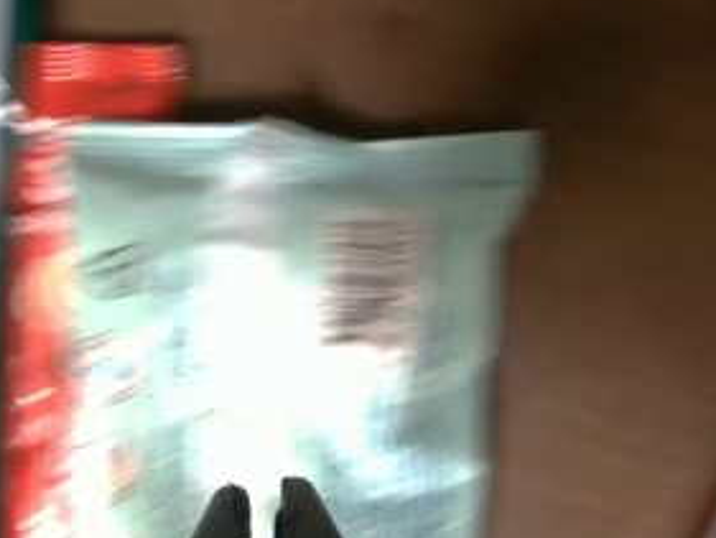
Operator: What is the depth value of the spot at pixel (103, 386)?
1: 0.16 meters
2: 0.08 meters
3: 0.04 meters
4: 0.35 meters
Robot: 1
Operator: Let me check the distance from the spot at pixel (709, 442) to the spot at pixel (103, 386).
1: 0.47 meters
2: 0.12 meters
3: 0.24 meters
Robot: 2
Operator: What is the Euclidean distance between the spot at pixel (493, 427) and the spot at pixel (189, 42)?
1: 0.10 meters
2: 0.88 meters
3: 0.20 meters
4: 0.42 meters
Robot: 1
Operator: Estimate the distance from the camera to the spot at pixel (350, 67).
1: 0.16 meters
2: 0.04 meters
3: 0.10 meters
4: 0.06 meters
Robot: 1
